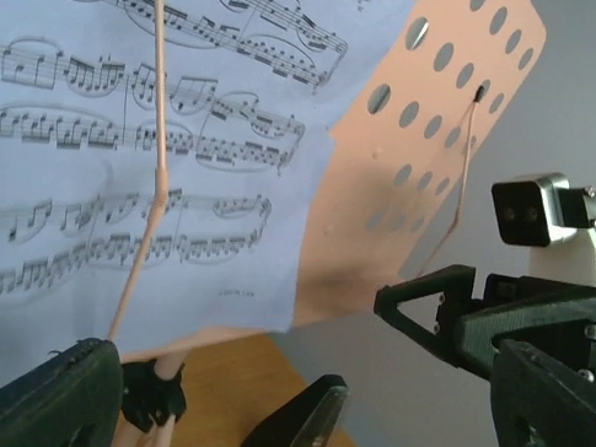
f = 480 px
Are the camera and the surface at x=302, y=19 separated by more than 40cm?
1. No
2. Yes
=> 1
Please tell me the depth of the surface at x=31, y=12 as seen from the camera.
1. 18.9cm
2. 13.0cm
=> 2
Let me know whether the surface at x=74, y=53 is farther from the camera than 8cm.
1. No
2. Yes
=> 2
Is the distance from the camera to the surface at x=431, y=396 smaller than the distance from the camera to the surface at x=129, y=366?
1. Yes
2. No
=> 2
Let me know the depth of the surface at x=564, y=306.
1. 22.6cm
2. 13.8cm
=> 1
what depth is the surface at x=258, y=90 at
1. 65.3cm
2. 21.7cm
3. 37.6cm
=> 2
